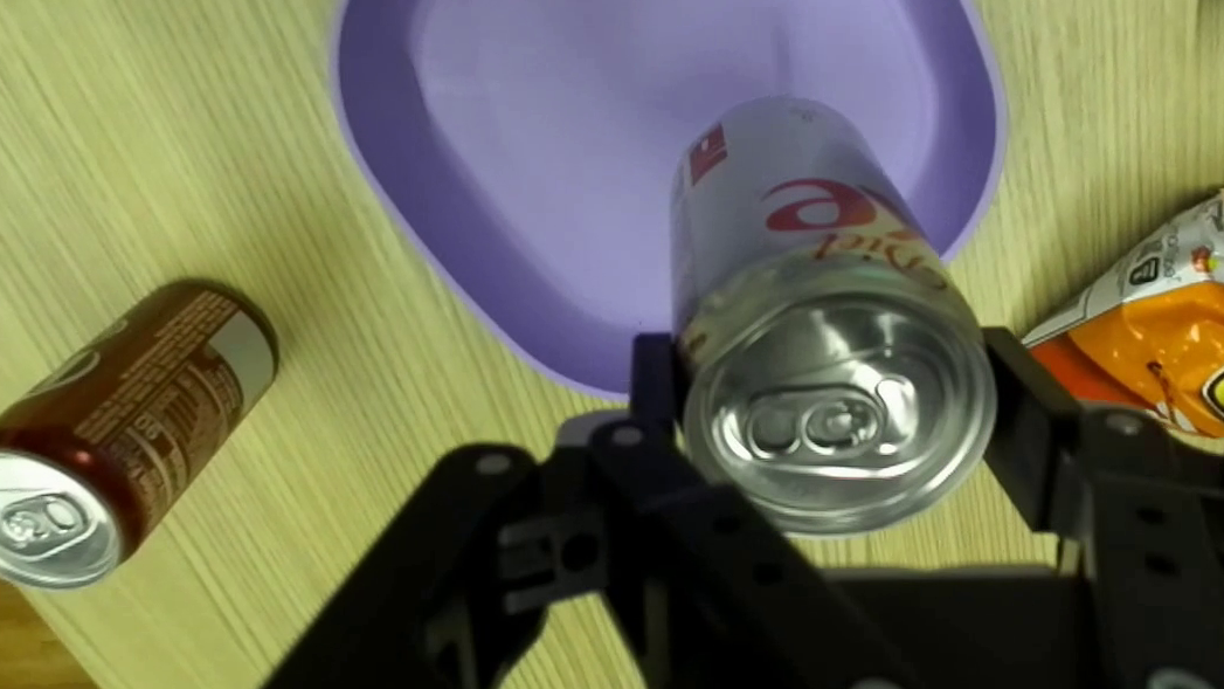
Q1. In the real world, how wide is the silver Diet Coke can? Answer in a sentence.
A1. I'd estimate 5.2 cm.

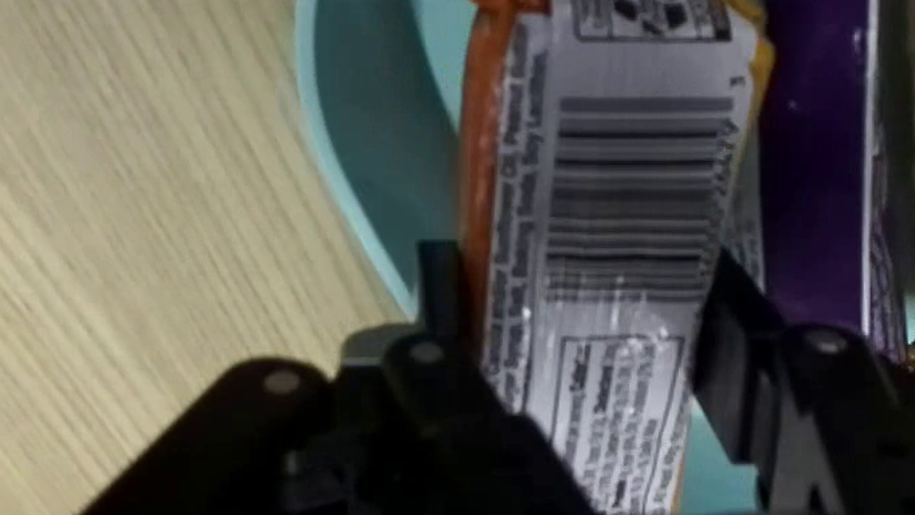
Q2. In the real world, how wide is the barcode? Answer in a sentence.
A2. I'd estimate 2.4 cm.

